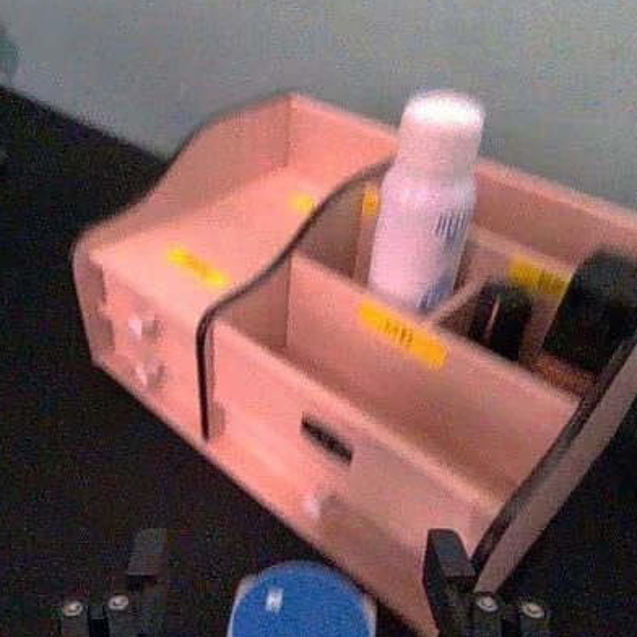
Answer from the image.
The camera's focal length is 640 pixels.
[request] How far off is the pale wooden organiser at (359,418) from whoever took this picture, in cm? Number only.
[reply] 27.2
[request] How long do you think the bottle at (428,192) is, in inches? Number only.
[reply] 3.9
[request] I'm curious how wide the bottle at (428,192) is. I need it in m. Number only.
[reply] 0.041
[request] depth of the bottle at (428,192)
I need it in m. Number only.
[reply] 0.282
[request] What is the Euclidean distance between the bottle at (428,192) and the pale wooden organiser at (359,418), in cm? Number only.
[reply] 10.4
